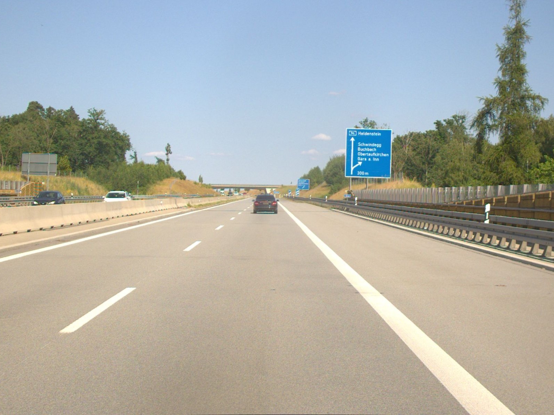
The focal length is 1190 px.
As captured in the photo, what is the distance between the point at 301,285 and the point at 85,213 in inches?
1145

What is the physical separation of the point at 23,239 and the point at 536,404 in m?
24.5

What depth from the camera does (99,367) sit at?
1006cm

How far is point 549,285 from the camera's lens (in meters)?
19.5

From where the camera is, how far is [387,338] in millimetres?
12292

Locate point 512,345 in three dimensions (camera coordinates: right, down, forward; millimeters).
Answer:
(2361, 1370, 11867)

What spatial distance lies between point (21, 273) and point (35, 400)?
12673 millimetres

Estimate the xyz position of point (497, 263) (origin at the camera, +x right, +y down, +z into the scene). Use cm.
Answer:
(468, 118, 2519)

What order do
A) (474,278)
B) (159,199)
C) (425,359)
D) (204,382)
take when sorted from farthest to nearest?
(159,199)
(474,278)
(425,359)
(204,382)

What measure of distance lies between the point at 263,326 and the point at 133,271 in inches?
341

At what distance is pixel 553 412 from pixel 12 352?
16.6 ft

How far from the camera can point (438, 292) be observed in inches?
701

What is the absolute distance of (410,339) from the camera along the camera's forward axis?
39.8 feet

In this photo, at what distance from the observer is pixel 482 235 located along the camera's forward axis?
1484 inches

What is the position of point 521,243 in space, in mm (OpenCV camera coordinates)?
(6403, 933, 30997)

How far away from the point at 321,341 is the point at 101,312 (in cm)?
367

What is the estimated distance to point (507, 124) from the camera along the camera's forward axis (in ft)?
215

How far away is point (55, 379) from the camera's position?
941 centimetres

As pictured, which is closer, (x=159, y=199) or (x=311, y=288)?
(x=311, y=288)

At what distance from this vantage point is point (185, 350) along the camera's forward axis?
11.2 m

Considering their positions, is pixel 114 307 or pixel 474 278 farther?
pixel 474 278

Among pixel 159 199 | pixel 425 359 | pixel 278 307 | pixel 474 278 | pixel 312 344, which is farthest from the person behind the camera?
pixel 159 199

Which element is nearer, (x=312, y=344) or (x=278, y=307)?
(x=312, y=344)
